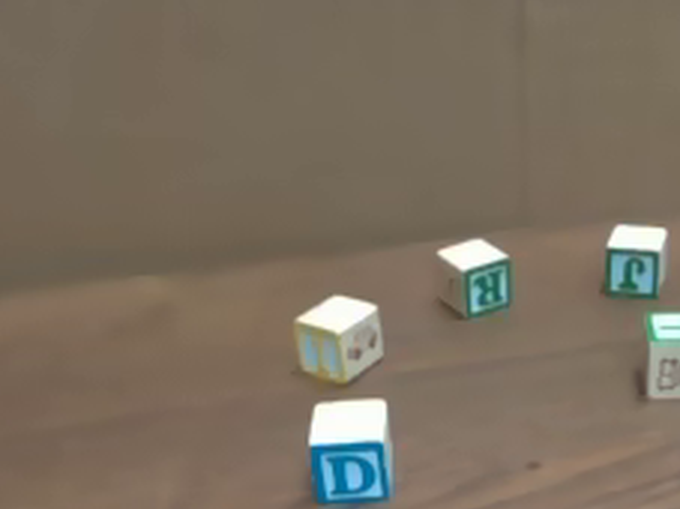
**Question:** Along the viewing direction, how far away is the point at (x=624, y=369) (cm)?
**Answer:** 45.6 centimeters

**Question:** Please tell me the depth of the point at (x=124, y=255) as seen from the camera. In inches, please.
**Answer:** 24.9 inches

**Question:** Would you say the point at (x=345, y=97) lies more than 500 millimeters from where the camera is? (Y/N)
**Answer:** Y

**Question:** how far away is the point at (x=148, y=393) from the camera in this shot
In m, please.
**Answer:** 0.501 meters

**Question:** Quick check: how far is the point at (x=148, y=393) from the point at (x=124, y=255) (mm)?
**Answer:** 151 millimeters

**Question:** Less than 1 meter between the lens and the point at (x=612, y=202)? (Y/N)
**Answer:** Y

